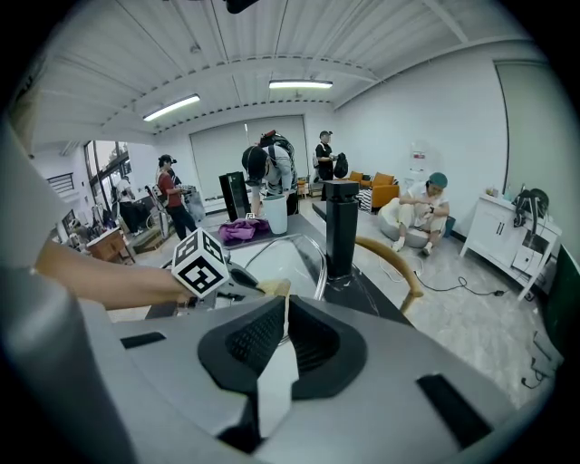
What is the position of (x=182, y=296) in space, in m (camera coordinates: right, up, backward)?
(-0.190, -0.117, -0.190)

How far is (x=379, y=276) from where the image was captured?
114.5 cm

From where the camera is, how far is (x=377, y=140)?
238.7cm

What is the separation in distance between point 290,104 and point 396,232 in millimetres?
4182

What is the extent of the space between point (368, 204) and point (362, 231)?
2.819 feet

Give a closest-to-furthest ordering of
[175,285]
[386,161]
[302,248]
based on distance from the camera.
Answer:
[175,285], [302,248], [386,161]

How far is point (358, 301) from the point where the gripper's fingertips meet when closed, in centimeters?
17.0

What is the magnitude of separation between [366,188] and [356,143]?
1.38 metres

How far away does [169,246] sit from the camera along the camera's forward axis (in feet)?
7.54

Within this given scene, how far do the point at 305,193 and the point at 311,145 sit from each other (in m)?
1.49

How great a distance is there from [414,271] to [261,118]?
467.0cm

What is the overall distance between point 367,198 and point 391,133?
144.5 centimetres

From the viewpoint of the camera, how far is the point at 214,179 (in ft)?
12.38

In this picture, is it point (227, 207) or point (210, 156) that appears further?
point (210, 156)

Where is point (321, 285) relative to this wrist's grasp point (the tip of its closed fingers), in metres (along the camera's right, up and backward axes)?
(0.058, -0.037, -0.108)

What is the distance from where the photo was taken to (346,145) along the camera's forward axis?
11.202ft

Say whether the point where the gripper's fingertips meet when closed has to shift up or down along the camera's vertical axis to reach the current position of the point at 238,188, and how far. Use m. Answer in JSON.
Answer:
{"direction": "up", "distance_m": 0.883}

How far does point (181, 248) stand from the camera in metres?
0.19

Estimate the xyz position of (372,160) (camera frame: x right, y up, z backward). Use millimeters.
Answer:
(1923, 1624, -2719)

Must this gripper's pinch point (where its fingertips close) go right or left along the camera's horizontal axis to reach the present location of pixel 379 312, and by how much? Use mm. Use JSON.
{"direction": "right", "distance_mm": 148}

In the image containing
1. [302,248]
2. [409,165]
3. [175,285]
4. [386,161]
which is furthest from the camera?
[386,161]

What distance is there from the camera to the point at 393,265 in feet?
1.30

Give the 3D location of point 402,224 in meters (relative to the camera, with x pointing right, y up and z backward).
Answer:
(1.288, 0.069, -1.315)

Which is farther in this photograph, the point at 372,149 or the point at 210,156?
the point at 210,156

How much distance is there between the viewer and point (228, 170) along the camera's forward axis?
3751 mm

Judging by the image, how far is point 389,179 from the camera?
2.31 meters

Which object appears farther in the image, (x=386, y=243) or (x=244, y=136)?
(x=244, y=136)
